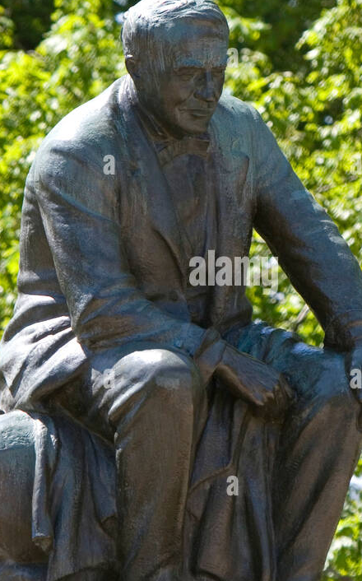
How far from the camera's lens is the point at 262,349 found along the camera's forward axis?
43.3ft

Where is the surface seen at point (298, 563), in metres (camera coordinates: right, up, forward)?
(0.39, -0.90, 12.64)

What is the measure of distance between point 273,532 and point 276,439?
32 cm

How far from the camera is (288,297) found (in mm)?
22056

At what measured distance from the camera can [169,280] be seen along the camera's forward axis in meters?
13.2

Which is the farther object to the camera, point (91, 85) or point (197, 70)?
point (91, 85)

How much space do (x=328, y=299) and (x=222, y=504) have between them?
3.40 feet

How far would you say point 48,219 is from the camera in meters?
12.9

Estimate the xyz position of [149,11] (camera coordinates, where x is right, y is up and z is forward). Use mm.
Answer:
(-107, 946, 12938)

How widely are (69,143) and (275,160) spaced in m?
1.10

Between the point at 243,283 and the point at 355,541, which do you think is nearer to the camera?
the point at 243,283

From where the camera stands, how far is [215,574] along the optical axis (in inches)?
494

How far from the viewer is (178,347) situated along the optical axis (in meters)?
12.4

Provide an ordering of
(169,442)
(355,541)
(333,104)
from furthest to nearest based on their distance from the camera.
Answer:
(333,104)
(355,541)
(169,442)

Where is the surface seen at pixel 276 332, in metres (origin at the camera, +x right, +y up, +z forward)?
(0.33, -0.15, 13.33)

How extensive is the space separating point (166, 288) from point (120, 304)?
757mm

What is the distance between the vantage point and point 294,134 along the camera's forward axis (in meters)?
24.4

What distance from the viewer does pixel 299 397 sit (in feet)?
41.9

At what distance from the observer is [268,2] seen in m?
29.8

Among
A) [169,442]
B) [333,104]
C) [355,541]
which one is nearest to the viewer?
[169,442]

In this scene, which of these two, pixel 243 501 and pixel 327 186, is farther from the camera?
pixel 327 186

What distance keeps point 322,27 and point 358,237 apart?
8.01ft

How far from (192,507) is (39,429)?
593 millimetres
